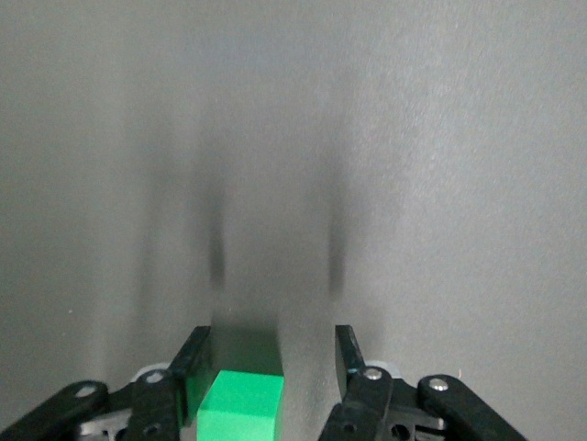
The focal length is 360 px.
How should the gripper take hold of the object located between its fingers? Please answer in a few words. Close both fingers gently on opposite sides.
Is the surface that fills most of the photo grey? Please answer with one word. Yes
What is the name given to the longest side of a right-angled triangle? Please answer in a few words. The hypotenuse.
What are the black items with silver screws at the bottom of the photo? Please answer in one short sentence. They are the fingers of a gripper.
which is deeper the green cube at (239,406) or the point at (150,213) The point at (150,213).
